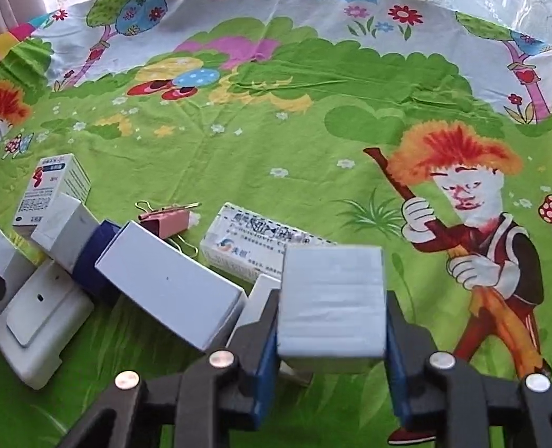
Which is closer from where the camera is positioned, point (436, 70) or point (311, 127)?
point (311, 127)

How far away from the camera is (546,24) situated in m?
0.257

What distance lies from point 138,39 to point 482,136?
46.8 cm

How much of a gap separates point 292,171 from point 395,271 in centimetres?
10.5

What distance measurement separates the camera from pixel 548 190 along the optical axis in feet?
0.680

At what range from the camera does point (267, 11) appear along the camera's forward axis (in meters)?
0.357

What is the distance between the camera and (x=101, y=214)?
23.4 centimetres

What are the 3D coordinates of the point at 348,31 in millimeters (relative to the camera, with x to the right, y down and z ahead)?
(77, -227, 327)

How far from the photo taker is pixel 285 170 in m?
0.240

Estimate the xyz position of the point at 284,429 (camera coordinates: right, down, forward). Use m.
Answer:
(0.000, 0.108, 0.147)

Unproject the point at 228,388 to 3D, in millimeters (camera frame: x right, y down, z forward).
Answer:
(-14, 42, 76)

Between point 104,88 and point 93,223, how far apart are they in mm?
242

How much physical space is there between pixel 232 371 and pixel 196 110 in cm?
26.5

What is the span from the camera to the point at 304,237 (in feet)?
0.591

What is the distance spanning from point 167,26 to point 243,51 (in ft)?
0.530

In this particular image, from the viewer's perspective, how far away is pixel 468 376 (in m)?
0.064

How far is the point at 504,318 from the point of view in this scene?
16.1 cm

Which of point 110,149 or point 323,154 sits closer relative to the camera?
point 323,154

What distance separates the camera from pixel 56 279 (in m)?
0.188

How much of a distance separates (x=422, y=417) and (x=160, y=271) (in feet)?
0.438

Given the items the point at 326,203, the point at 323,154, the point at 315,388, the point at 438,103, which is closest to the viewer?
the point at 315,388

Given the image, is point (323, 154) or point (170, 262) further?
point (323, 154)

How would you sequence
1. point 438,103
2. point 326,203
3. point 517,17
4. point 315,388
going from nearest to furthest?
point 315,388
point 326,203
point 438,103
point 517,17
